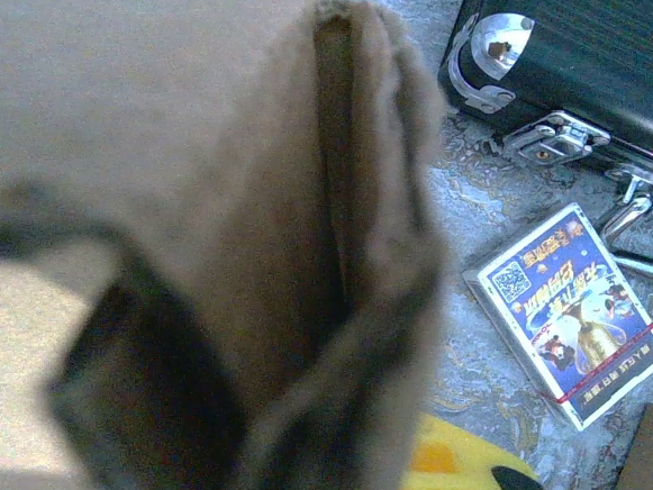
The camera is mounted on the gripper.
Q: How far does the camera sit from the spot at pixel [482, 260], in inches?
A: I'd estimate 7.9 in.
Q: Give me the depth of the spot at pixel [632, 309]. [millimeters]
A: Somewhere near 198 mm.
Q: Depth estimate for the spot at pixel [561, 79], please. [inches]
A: The depth is 6.0 in.
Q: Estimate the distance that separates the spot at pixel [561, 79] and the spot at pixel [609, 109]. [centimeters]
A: About 2.3 cm apart.
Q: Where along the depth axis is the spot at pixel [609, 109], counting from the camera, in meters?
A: 0.156 m or so.
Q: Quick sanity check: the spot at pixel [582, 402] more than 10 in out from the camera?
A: No
